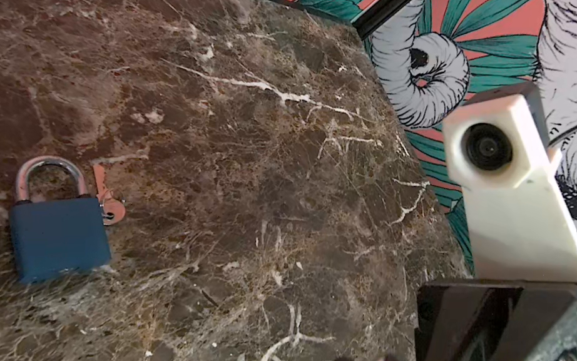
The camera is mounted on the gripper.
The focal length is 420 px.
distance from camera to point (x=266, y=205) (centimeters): 41.7
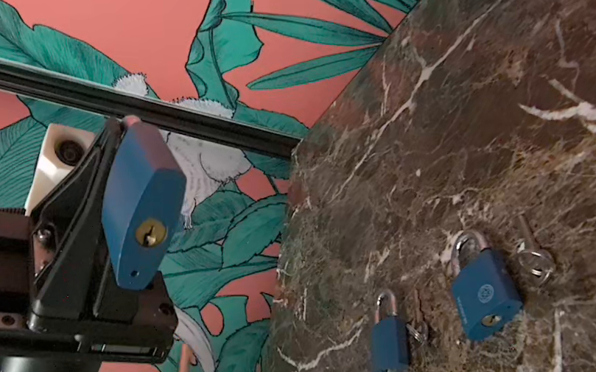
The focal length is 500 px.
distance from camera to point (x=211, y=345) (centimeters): 73.6
